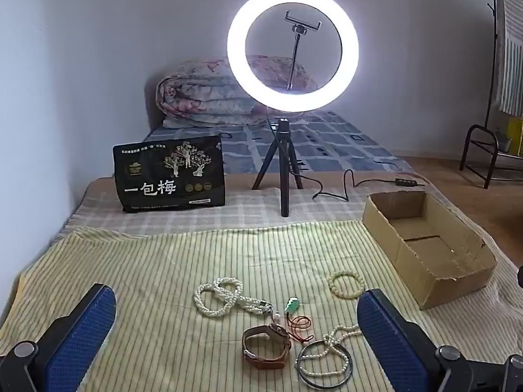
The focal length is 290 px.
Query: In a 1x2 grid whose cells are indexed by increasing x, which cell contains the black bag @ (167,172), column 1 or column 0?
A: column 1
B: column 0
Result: B: column 0
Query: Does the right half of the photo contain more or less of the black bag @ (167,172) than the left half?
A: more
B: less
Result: B: less
